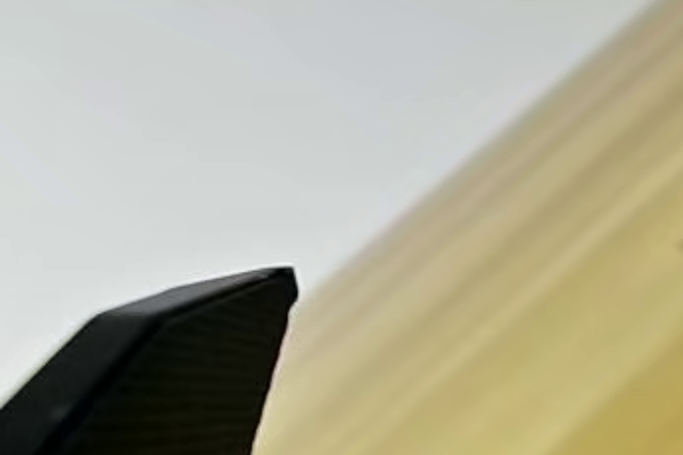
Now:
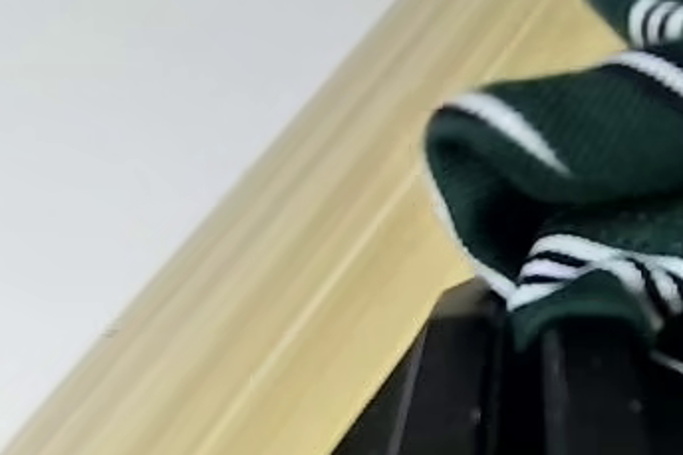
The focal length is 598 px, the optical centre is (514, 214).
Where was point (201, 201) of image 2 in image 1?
[492, 121]
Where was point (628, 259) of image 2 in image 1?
out of view
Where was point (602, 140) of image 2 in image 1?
out of view
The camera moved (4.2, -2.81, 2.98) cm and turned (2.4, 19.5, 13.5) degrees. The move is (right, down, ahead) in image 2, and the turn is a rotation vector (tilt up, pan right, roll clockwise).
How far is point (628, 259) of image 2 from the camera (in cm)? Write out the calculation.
Match in image 1: out of view, so can't triangulate
Depth by eye ≈ 6.8 cm
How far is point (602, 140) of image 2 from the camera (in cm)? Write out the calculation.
Match in image 1: out of view, so can't triangulate
Depth by eye ≈ 7.1 cm
